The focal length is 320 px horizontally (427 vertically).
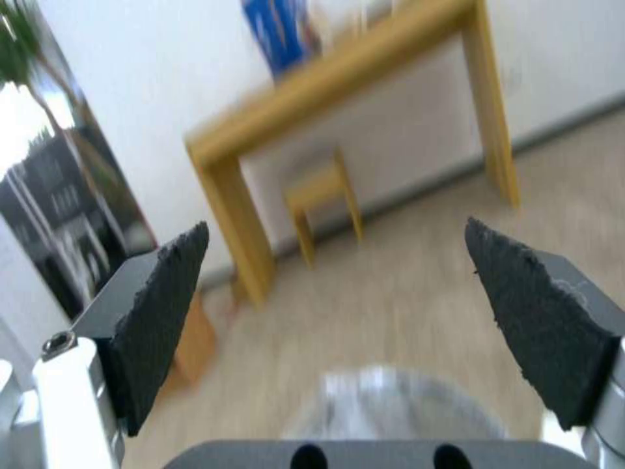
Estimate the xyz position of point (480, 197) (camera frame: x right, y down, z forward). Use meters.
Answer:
(0.815, -0.142, 1.553)

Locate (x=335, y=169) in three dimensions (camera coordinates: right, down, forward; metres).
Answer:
(0.113, -0.254, 1.637)

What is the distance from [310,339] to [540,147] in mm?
1391

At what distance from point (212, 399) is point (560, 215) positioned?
4.952 feet

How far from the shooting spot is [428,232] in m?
1.537

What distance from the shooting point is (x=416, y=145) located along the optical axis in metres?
1.784

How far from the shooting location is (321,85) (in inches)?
52.66

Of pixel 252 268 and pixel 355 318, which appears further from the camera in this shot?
pixel 252 268

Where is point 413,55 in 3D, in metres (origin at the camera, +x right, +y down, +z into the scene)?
(0.459, -0.623, 1.464)

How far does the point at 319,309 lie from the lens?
150.7 cm

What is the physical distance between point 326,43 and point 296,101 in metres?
0.239

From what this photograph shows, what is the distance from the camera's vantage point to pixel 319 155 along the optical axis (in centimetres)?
191.8

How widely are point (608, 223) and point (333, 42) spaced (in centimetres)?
112.8

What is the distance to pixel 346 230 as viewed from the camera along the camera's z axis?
201.6 cm

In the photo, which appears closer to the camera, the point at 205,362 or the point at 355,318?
the point at 355,318

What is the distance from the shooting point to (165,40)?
178.7 centimetres

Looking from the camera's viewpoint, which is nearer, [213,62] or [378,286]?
[378,286]

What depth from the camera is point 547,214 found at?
123.4 cm

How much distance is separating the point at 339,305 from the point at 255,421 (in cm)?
51.5

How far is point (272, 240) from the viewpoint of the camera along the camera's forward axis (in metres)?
2.168

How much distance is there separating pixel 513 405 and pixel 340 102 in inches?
53.07
